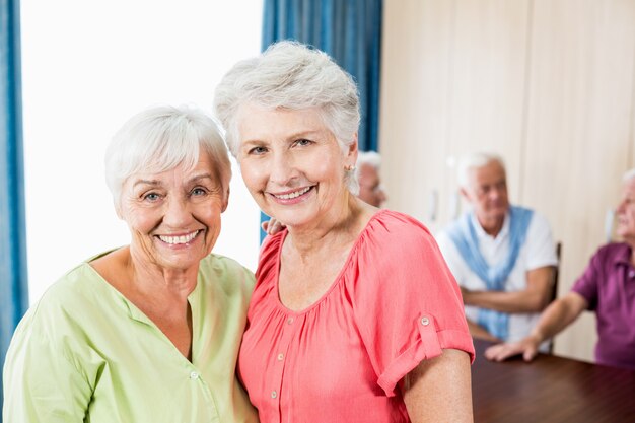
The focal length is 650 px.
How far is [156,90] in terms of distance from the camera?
3.16 meters

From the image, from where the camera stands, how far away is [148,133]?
1.26m

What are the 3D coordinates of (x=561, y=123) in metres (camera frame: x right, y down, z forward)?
(1.38, -0.50, 3.69)

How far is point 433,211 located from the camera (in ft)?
13.8

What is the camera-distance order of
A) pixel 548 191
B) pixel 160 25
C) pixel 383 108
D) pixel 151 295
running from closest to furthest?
pixel 151 295
pixel 160 25
pixel 548 191
pixel 383 108

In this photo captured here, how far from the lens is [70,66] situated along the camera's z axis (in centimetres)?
280

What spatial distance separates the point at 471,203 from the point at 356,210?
1773 mm

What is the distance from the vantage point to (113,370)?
1213mm

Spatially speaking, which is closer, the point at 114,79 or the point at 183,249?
the point at 183,249

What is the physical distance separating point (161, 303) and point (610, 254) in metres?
2.01

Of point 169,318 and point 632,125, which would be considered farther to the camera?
point 632,125

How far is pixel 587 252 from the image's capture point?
3641 mm

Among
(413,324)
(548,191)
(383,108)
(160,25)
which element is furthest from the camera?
(383,108)

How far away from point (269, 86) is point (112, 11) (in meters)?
2.03

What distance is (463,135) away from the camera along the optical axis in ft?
13.4

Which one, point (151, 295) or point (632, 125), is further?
point (632, 125)

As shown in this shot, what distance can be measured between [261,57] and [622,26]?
9.28 feet

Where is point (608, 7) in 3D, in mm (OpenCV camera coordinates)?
(1554, -1090, 3477)

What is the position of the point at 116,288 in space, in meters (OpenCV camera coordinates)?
(-0.40, 0.16, 1.31)

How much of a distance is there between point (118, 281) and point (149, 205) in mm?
175

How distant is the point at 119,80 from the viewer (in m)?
3.00

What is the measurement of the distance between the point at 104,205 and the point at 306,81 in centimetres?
199

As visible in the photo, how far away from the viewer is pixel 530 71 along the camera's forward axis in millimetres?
3791
